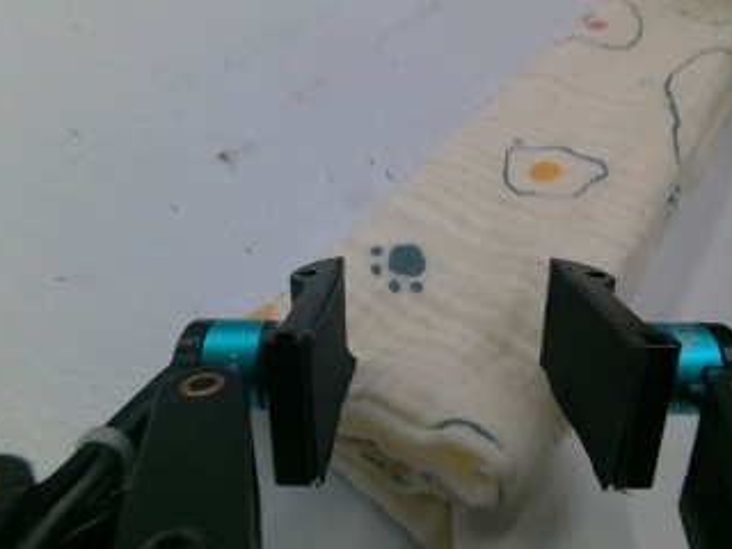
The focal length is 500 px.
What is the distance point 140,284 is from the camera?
149mm

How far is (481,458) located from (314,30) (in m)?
0.209

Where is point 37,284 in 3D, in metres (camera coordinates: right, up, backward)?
(-0.095, -0.003, -0.149)

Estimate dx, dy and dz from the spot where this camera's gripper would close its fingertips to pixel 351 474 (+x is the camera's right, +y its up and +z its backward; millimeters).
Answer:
(-21, -40, -2)

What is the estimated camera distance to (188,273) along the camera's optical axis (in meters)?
0.151

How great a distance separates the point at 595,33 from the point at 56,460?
0.228 metres

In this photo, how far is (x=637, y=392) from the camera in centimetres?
6.7

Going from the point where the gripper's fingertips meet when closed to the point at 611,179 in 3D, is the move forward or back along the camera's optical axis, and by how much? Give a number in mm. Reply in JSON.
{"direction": "forward", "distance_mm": 28}

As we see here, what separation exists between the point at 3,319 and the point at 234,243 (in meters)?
0.065

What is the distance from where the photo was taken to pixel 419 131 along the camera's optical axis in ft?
0.617

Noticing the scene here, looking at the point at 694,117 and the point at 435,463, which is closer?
the point at 435,463

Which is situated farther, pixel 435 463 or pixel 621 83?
pixel 621 83

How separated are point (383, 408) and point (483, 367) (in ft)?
0.069

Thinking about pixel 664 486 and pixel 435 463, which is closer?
pixel 435 463

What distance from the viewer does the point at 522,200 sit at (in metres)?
0.135

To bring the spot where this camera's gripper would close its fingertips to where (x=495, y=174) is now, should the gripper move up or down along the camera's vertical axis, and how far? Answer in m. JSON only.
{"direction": "up", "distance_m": 0.036}

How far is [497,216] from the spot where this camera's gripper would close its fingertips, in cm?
3.5

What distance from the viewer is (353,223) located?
0.530 feet

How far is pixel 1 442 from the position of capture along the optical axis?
122mm

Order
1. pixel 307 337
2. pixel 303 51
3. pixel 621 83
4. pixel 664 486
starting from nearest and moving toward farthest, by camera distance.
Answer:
1. pixel 307 337
2. pixel 664 486
3. pixel 621 83
4. pixel 303 51

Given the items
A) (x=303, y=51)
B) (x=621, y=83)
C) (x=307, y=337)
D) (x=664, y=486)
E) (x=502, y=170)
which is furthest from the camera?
(x=303, y=51)

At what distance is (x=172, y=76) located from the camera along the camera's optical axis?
0.683ft

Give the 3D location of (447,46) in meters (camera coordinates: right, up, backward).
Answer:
(0.037, 0.104, -0.222)

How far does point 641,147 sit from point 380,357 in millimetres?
115

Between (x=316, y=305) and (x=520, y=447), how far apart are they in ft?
0.146

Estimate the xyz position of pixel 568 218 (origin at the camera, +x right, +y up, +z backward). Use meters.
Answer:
(0.054, 0.015, -0.128)

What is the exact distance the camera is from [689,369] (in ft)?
0.233
